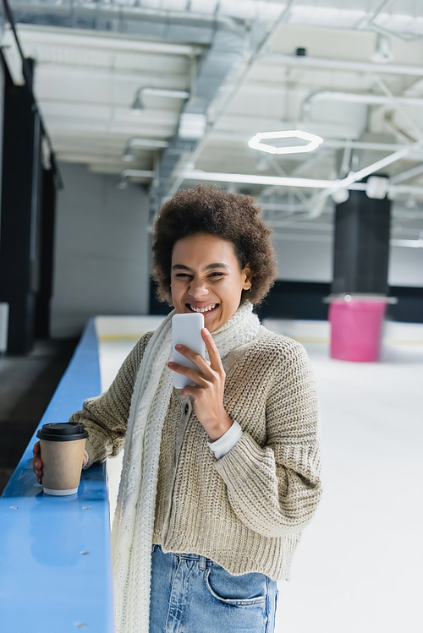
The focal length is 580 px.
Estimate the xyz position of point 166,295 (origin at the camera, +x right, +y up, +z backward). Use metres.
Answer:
(-0.11, 0.05, -1.42)

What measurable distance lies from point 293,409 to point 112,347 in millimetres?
10281

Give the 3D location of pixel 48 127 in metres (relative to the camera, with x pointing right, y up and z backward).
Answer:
(-2.78, 3.24, -9.91)

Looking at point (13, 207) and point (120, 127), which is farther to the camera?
point (120, 127)

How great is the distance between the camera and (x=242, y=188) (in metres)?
16.1

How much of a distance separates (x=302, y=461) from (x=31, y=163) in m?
7.43

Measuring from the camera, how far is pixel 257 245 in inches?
49.7

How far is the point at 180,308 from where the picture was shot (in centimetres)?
120

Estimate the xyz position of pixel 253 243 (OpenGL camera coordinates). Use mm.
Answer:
(90, 157, -1247)

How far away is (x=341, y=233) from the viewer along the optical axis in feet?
36.7

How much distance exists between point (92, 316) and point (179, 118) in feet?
25.0

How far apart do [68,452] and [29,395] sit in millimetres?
4695

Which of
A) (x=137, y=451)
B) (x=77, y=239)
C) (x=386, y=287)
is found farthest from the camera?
(x=77, y=239)

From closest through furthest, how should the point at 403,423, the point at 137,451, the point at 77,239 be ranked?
the point at 137,451 < the point at 403,423 < the point at 77,239

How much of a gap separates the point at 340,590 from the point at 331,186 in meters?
8.43

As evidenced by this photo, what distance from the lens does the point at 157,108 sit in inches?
376

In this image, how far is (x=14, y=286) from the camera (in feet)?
23.6

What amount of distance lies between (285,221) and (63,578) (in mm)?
16469

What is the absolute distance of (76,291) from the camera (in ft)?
50.5

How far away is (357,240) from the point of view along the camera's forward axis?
10727 mm

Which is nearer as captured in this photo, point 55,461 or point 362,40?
point 55,461

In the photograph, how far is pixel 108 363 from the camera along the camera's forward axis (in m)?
8.34
